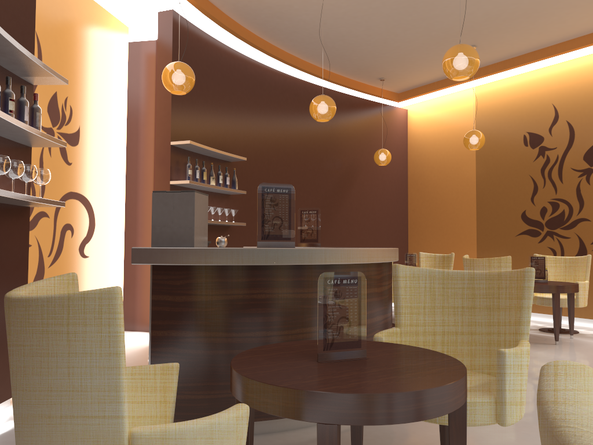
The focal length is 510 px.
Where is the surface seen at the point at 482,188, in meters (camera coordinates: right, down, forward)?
(3.15, -0.57, 8.69)

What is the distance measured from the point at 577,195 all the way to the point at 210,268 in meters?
6.42

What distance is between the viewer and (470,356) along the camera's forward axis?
2.71 metres

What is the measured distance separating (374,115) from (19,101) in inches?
281

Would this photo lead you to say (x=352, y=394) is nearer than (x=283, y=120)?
Yes

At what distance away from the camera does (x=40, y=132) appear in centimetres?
325

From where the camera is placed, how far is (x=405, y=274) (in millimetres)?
2825

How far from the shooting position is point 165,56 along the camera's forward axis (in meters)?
5.86

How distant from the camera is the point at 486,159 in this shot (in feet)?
28.4

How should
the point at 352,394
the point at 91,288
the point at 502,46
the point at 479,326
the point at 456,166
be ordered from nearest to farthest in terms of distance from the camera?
1. the point at 352,394
2. the point at 479,326
3. the point at 91,288
4. the point at 502,46
5. the point at 456,166

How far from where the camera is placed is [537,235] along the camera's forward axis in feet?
25.9

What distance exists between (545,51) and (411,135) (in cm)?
300

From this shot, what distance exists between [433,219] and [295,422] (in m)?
6.99

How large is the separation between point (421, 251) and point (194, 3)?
19.8 ft

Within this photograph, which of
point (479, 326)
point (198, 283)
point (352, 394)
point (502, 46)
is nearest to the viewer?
point (352, 394)

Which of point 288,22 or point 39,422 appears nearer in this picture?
point 39,422

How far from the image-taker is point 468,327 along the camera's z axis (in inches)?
108

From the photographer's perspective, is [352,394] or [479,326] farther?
[479,326]

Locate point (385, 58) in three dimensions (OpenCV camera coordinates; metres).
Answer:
(1.37, -2.53, 7.90)

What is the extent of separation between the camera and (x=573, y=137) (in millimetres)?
7512

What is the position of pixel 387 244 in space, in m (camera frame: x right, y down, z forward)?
(1.70, 0.42, 9.62)

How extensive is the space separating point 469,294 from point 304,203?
5.61 meters

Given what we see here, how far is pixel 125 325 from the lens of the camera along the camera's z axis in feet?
21.8
